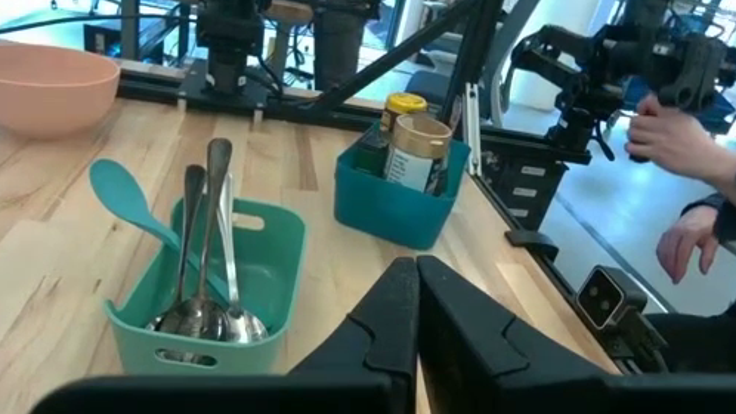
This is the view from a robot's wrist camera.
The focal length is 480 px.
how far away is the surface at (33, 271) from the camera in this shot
Close to 14.0 inches.
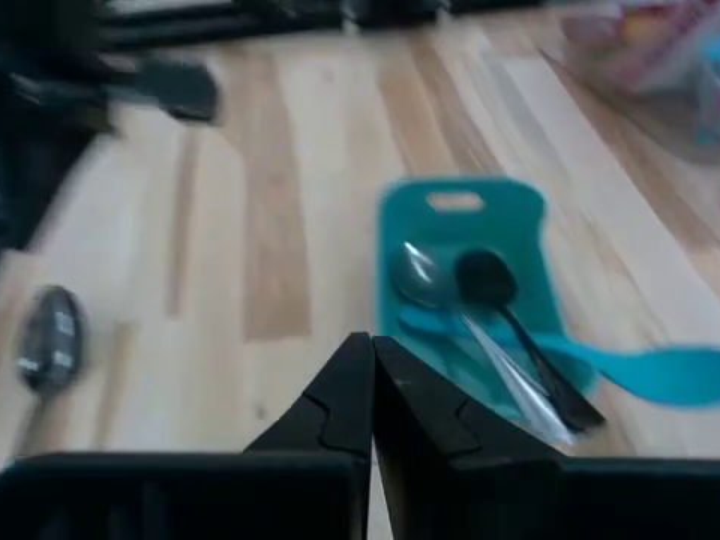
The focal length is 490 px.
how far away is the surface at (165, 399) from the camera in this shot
Close to 11.3 inches.
